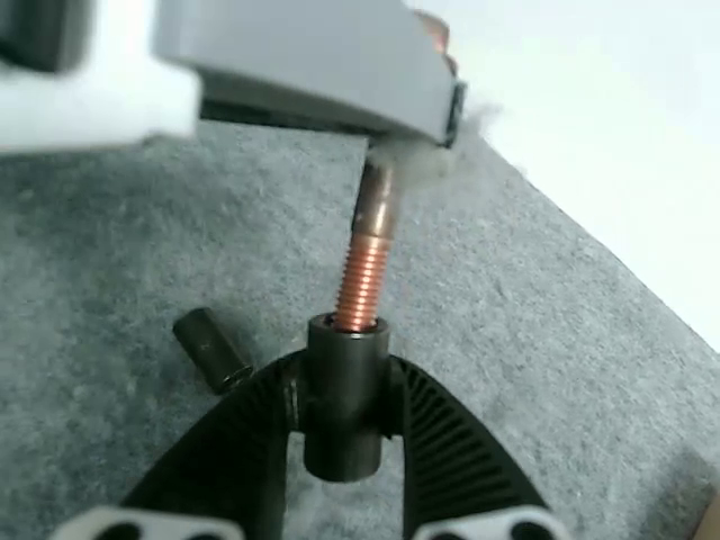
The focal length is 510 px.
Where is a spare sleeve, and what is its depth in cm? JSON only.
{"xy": [210, 350], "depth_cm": 20.4}
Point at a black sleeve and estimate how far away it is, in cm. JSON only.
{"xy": [342, 422], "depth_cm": 11.3}
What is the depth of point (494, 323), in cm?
31.4
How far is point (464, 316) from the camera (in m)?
0.305
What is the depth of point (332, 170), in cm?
34.0
